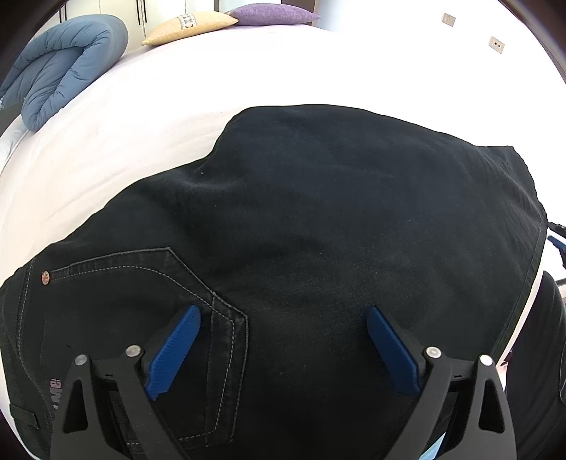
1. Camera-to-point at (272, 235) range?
Approximately 4.2 inches.
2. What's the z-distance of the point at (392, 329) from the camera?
Approximately 2.8 inches.
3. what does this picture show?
a black garment with a stitched pocket is spread out on a white bed, with two blue-tipped gripper fingers in front of it.
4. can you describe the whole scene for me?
a black piece of clothing with a stitched pocket lies across a white bed, and a pair of dark gripper fingers with blue tips reach in from the bottom. behind it there's a rolled or folded blue-grey quilt on the left, plus a yellow cushion and a purple one at the back. a couple of wall sockets or switches are on the white wall at the upper right.
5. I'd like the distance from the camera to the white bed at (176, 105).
Approximately 7.4 inches.
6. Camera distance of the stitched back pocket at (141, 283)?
Approximately 3.9 inches.
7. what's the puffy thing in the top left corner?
a folded blue-grey quilt or padded bedding
